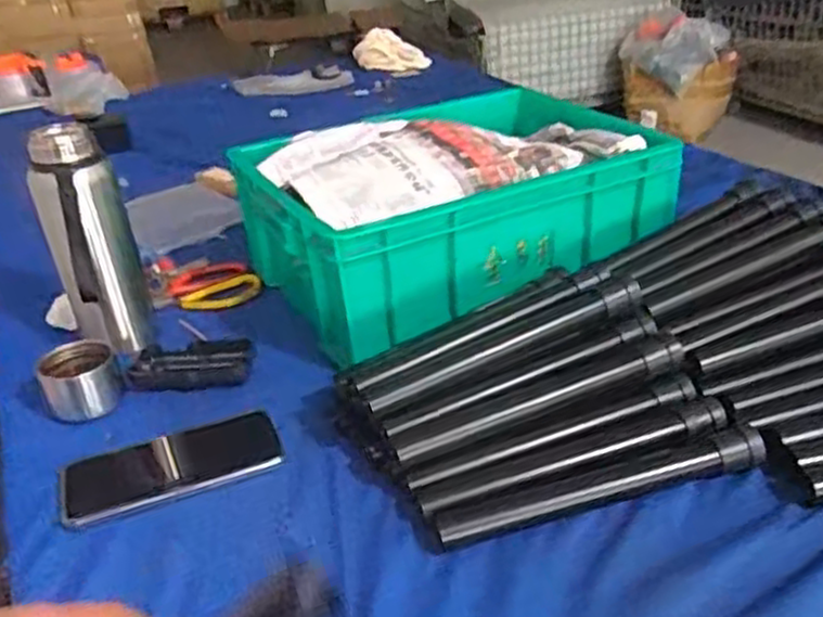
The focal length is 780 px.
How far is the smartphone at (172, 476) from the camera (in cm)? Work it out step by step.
Edge pixels: (58, 500), (279, 435)
Real size parallel to the image plane: about 18.2 cm
Apparent size = sqrt((279 - 58)^2 + (500 - 435)^2) = 230 px
Depth = focal length * real size / apparent size = 780 * 18.2 / 230 = 61.7 cm
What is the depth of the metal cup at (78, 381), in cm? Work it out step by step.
Edge pixels: (67, 343), (93, 420)
Real size parallel to the image plane: about 7.2 cm
Apparent size = sqrt((93 - 67)^2 + (420 - 343)^2) = 81 px
Depth = focal length * real size / apparent size = 780 * 7.2 / 81 = 69.3 cm
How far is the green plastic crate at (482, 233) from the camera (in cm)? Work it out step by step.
Edge pixels: (250, 256), (683, 162)
Real size parallel to the image plane: about 49.1 cm
Apparent size = sqrt((683 - 250)^2 + (256 - 162)^2) = 443 px
Depth = focal length * real size / apparent size = 780 * 49.1 / 443 = 86.5 cm
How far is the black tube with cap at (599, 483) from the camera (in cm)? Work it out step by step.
Edge pixels: (432, 529), (763, 443)
Real size parallel to the image plane: about 24.3 cm
Apparent size = sqrt((763 - 432)^2 + (529 - 443)^2) = 342 px
Depth = focal length * real size / apparent size = 780 * 24.3 / 342 = 55.4 cm
